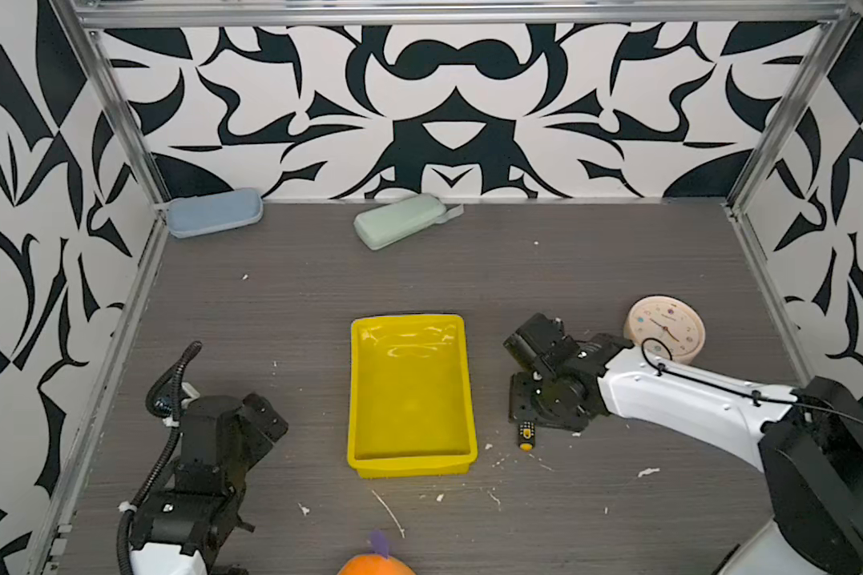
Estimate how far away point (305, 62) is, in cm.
104.4
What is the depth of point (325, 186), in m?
1.247
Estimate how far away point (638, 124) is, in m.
1.147
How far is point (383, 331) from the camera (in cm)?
102.7
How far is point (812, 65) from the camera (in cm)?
102.1
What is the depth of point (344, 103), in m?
1.105
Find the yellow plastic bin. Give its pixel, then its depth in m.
(410, 414), 0.938 m
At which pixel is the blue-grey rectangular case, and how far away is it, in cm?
(199, 215), 119.0 cm
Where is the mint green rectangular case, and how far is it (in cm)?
(378, 229), 116.4 cm
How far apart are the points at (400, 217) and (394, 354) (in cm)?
28.5
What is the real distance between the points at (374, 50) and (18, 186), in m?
0.575
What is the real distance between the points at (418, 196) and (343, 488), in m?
0.599
